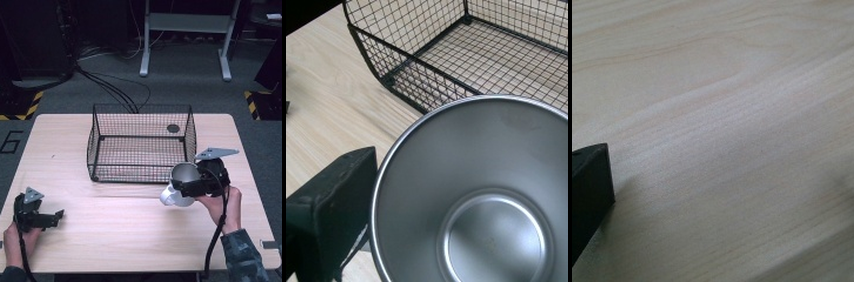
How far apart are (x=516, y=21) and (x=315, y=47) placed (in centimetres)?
35.5

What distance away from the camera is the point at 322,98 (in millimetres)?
409

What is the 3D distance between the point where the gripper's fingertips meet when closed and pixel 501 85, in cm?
25.2

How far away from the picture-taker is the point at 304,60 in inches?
18.69

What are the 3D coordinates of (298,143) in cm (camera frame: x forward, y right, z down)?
(36.8, -16.7, 0.4)

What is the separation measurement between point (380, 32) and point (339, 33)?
0.08 meters

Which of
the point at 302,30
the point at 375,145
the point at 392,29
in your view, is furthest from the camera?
the point at 302,30

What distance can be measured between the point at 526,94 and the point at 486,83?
0.190ft

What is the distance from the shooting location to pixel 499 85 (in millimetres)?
337

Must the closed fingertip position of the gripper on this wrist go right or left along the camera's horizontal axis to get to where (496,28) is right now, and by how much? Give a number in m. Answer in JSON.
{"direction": "right", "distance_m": 0.089}

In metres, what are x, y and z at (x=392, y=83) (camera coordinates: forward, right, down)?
(0.388, -0.049, -0.086)

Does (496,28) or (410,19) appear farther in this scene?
(410,19)

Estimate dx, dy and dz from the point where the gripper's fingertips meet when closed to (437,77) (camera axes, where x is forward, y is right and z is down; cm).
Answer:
(26.2, -1.0, -9.7)

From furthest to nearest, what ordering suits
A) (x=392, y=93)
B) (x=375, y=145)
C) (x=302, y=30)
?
1. (x=302, y=30)
2. (x=392, y=93)
3. (x=375, y=145)

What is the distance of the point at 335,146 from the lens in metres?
0.35

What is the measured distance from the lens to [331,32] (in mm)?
507

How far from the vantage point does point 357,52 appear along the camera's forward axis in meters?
0.45

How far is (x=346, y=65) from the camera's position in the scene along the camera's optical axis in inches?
17.33

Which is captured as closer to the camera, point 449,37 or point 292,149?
point 292,149

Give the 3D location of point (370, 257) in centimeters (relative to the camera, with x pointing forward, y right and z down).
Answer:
(26.0, -5.4, 11.4)

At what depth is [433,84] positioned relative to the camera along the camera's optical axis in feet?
1.20

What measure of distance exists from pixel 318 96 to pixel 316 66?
0.07 meters

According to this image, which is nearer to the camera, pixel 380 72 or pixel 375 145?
pixel 375 145

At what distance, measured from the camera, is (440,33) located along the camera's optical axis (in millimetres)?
424

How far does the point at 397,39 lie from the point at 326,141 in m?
0.21

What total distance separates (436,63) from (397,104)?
92mm
